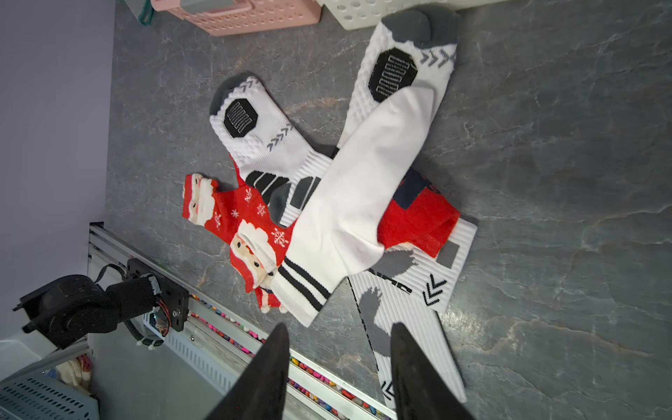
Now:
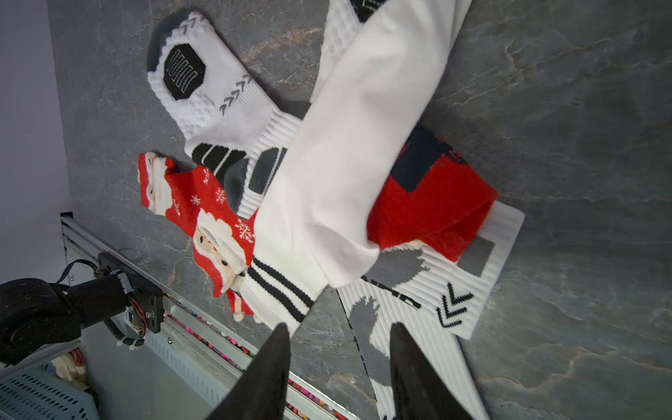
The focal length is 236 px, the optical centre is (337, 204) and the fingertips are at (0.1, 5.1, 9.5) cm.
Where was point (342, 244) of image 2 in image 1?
[358, 244]
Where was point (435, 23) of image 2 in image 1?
[421, 111]
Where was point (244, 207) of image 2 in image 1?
[286, 218]
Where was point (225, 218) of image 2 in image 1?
[264, 227]
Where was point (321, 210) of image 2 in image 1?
[345, 220]
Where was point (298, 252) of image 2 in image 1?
[325, 250]
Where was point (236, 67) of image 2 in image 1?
[281, 117]
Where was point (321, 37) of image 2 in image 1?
[346, 105]
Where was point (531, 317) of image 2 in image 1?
[485, 298]
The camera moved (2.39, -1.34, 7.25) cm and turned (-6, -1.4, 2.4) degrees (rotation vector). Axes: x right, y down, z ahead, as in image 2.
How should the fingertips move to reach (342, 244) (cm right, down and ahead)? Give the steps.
In image 1: (358, 244)
Lens distortion: small
With the camera's turn undone = (358, 244) rotated by (6, 1.4, -2.4) degrees = (365, 218)
Disparity in y = 218 - 244 = -26 px
Pixels from centre = 218 - 204 = 14 px
Depth = (focal length * move down - pixels from centre * move ahead) / disparity = (236 * (-1.34) - 14 * 7.25) / (-26) = (-316.24 - 101.5) / (-26) = -417.74 / (-26) = 16.1 cm
Right of the camera: about 0.4 cm
Down from the camera: about 2.5 cm
From the fingertips = (right, down, depth) - fingertips = (0.4, 2.5, 16.1) - (0.1, 5.1, 9.5) = (0.3, -2.6, 6.6) cm
If I closed now, would that point be between the fingertips? no
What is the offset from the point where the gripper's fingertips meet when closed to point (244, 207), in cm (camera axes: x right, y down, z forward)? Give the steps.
In image 1: (286, 218)
Lens distortion: small
With the camera's turn undone = (286, 218) rotated by (6, 1.4, -2.4) degrees = (292, 195)
Disparity in x = 292 - 244 = 48 px
Pixels from centre = 292 - 337 = -45 px
Depth = (focal length * move right - pixels from centre * move ahead) / disparity = (236 * 2.39 - (-45) * 7.25) / 48 = (564.04 - (-326.25)) / 48 = 890.29 / 48 = 18.5 cm
Right of the camera = (x - centre x) * depth / focal length = (244 - 337) * 18.5 / 236 = -7.3 cm
Down from the camera = (y - centre y) * depth / focal length = (207 - 204) * 18.5 / 236 = 0.2 cm
From the fingertips = (right, down, depth) - fingertips = (-7.3, 0.2, 18.5) - (0.1, 5.1, 9.5) = (-7.4, -4.9, 9.0) cm
If I closed now, would that point be between the fingertips? no
